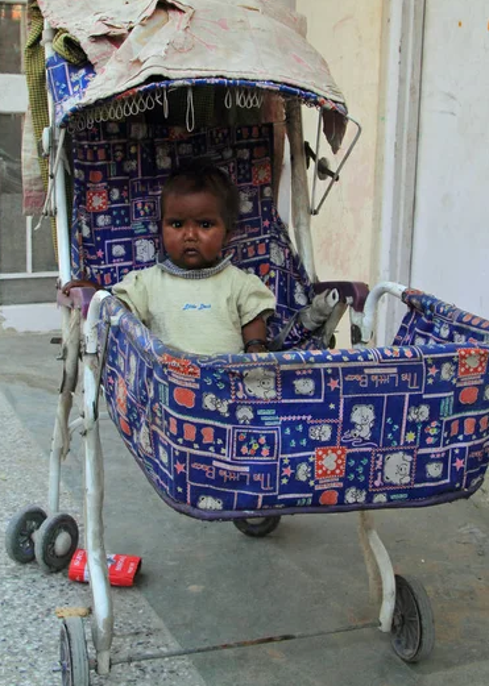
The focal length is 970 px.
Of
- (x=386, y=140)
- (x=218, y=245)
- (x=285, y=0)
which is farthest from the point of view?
(x=285, y=0)

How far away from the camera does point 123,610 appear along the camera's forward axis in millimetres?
3009

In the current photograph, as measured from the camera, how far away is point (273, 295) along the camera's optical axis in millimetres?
3190

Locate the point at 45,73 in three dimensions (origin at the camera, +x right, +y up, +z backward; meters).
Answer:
(-0.66, 0.89, -3.20)

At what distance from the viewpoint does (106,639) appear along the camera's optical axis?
2.47m

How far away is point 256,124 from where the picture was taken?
352 centimetres

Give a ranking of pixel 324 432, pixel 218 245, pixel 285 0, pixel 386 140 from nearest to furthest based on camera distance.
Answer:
pixel 324 432, pixel 218 245, pixel 386 140, pixel 285 0

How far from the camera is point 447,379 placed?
2.26 metres

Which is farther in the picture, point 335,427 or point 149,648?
point 149,648

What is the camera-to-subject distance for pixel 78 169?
329 centimetres

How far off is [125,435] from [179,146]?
4.29 feet

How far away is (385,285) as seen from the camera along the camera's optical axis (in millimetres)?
3010

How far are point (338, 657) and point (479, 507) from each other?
1.41 m

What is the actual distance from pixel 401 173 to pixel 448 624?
282cm

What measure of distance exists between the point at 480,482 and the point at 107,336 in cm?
104

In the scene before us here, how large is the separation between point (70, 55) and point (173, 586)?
68.2 inches

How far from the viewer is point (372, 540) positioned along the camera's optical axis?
2823 mm

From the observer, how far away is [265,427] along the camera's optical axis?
85.0 inches

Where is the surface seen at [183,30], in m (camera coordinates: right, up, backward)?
(-0.17, 0.89, -2.76)

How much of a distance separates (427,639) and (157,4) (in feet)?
6.51

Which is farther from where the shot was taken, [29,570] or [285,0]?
[285,0]

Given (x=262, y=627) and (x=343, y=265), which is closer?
(x=262, y=627)

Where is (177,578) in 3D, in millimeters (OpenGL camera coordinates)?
(-226, -794, -3252)
